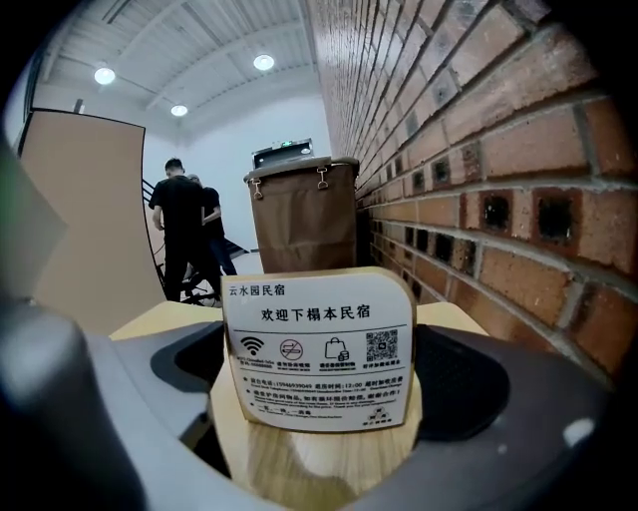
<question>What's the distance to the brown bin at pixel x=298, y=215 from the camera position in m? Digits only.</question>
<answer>0.48</answer>
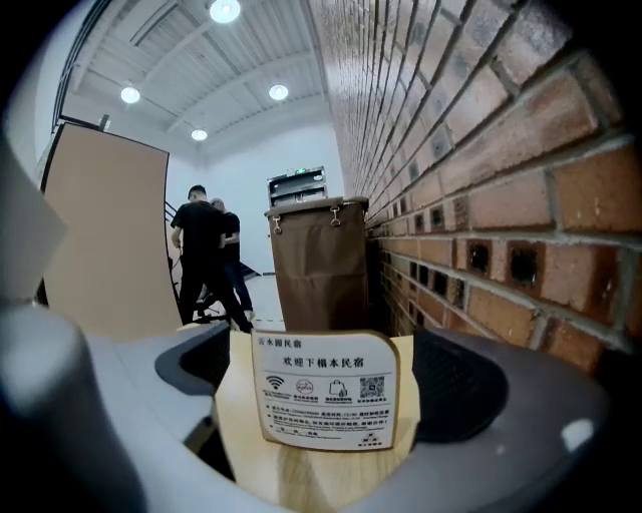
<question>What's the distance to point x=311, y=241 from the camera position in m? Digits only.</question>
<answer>0.54</answer>
